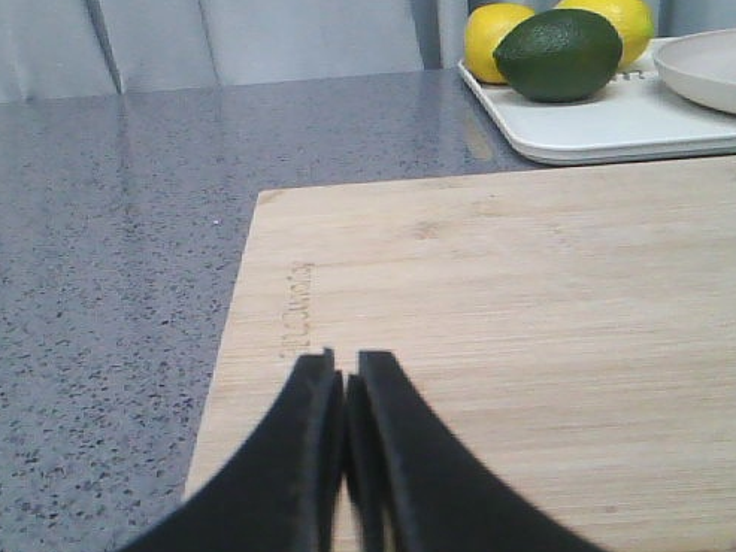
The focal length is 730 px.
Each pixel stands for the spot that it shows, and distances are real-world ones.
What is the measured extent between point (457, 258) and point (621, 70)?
0.386 m

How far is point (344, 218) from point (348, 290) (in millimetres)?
67

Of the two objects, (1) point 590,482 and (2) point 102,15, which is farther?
(2) point 102,15

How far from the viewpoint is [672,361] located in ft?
0.747

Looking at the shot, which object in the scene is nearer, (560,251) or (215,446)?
(215,446)

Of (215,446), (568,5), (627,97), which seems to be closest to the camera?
(215,446)

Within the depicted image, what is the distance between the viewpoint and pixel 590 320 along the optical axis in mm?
250

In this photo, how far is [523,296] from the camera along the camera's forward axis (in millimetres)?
266

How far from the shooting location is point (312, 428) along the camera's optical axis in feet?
0.312

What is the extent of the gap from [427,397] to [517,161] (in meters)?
0.252

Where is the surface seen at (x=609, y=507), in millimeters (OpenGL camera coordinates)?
(57, -54, -179)

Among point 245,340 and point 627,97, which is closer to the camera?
point 245,340

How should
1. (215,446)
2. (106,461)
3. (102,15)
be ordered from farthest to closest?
(102,15) > (106,461) > (215,446)

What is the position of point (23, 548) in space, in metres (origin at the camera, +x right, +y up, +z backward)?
(-0.093, -0.073, -0.201)

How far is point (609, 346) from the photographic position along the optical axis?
23.6 centimetres

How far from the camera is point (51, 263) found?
0.355 metres

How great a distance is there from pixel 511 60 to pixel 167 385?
1.170 ft

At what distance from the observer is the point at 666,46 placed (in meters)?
0.545

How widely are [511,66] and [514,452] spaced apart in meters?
0.373

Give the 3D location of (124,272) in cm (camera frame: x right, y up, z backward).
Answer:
(-11.4, 0.2, -34.0)

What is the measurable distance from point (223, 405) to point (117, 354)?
0.079 m

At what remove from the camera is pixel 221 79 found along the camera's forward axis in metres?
0.667

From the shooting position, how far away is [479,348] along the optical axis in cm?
23.9
